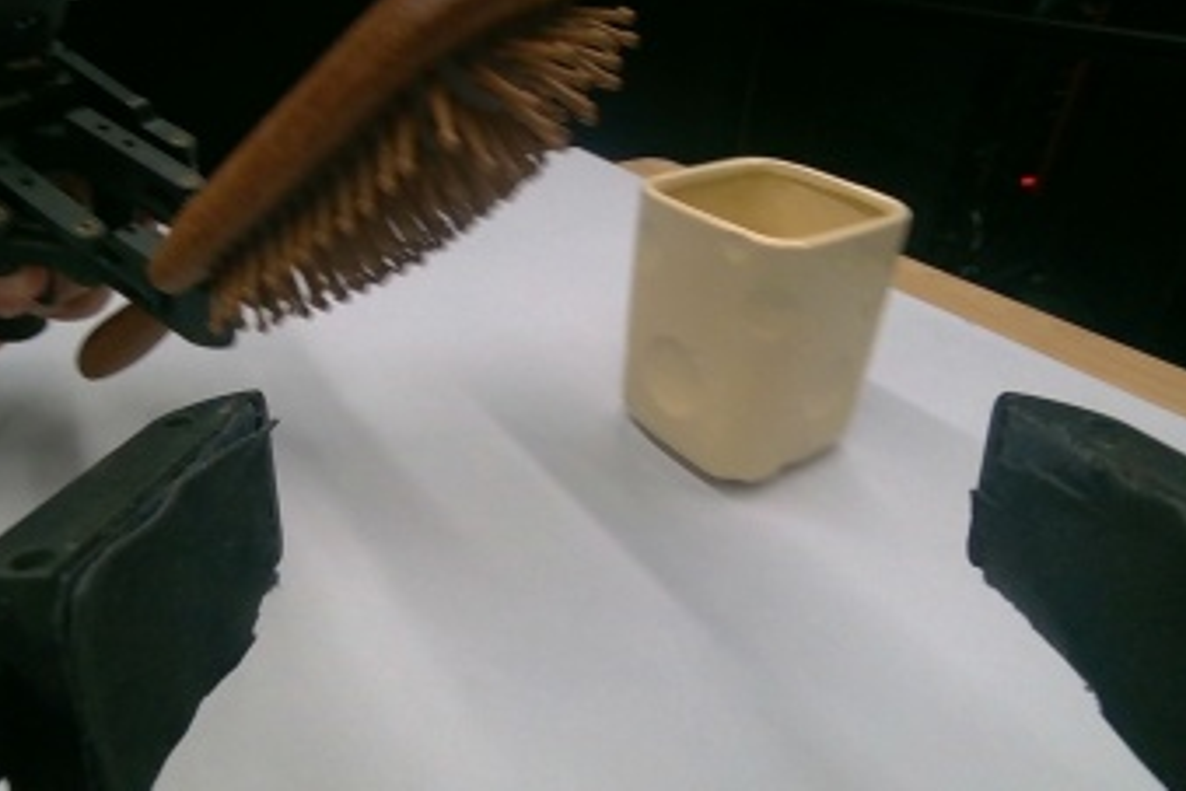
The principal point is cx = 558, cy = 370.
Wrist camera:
**Question:** Taking the camera as the origin, where is the brown hairbrush? Express it as x, y, z in cm along x right, y down, z forward.
**Answer:** (-3.1, -5.1, 16.4)

**Question:** Give the cup's coordinates in the camera frame, in cm, with axes x right, y down, z forward.
**Answer:** (5.6, -2.9, 27.2)

